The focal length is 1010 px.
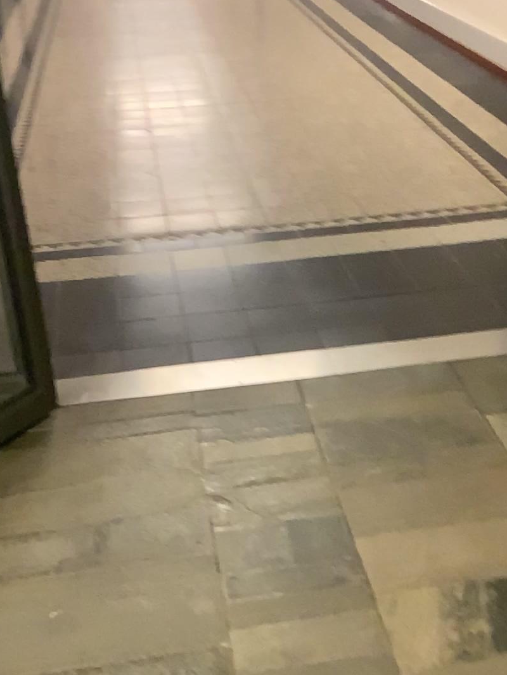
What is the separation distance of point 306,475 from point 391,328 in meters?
0.84

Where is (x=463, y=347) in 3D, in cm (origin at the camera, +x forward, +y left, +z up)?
(302, -64, -3)

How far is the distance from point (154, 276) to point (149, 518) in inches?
55.3

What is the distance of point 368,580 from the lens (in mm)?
2085

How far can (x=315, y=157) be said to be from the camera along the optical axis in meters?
4.70

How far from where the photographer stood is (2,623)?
80.9 inches

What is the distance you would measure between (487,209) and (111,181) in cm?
166

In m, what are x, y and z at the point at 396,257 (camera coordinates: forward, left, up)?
(3.66, -0.52, 0.29)

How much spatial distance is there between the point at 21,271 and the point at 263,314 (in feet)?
3.16

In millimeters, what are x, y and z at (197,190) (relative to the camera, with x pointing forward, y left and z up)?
(4423, 245, 640)

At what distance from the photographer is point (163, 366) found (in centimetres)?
296

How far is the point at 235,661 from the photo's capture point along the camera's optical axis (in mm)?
1901

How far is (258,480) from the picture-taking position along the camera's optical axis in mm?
2457

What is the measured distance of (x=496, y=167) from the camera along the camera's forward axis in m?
4.62

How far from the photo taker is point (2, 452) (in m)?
2.62

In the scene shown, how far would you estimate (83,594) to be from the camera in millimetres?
2114
